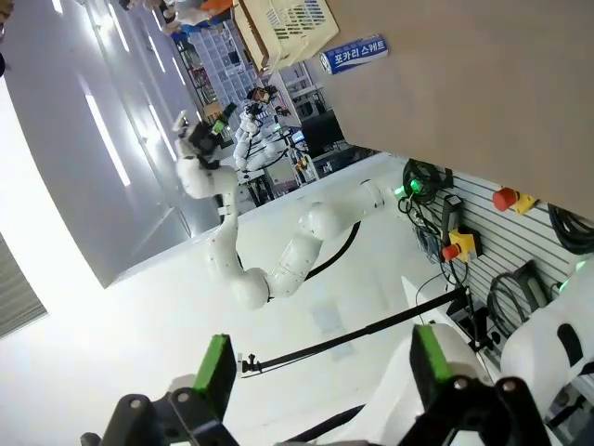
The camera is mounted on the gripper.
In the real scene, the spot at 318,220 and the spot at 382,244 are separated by 0.42 m, point to point.
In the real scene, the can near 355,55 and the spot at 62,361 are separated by 2.02 m, point to point.
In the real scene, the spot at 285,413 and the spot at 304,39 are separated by 1.55 m, point to point.
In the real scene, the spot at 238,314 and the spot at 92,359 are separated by 0.91 m, point to point.
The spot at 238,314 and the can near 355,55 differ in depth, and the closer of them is the can near 355,55.
